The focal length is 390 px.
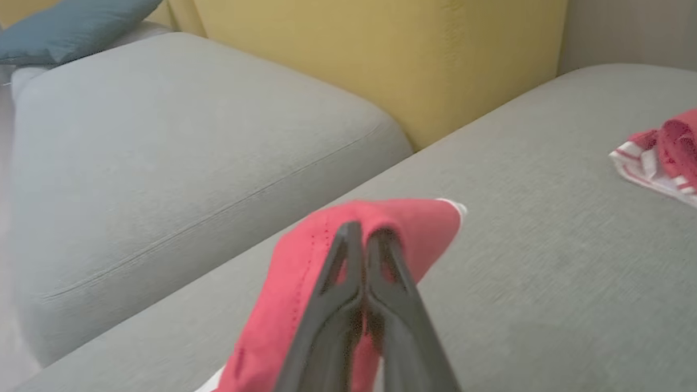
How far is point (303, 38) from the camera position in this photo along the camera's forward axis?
0.818 meters

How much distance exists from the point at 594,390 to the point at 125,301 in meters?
0.441

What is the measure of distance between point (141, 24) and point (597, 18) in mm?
1569

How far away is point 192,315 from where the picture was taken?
1.011 ft

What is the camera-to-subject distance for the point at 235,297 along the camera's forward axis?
0.314m

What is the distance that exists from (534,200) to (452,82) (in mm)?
304

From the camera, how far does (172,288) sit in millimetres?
453

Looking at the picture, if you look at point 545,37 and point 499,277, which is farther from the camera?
point 545,37

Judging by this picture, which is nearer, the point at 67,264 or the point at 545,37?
the point at 67,264

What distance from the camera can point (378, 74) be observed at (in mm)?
663

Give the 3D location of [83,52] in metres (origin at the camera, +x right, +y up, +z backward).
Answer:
(-0.832, 0.452, -1.240)

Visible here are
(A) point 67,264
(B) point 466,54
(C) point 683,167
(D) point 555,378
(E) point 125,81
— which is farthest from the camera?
(E) point 125,81

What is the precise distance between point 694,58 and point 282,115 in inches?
25.36

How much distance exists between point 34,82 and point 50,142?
582mm

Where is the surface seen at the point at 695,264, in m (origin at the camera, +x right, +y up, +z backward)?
(0.230, -0.046, -0.244)

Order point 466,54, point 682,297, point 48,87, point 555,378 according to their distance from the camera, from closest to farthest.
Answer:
point 555,378, point 682,297, point 466,54, point 48,87

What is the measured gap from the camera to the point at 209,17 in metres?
1.260

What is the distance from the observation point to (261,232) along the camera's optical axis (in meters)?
0.498

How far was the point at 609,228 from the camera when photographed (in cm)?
28.2

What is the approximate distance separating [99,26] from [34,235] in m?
1.093

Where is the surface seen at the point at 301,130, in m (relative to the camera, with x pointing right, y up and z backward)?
(-0.067, 0.094, -0.567)

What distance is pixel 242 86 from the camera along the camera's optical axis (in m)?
0.734
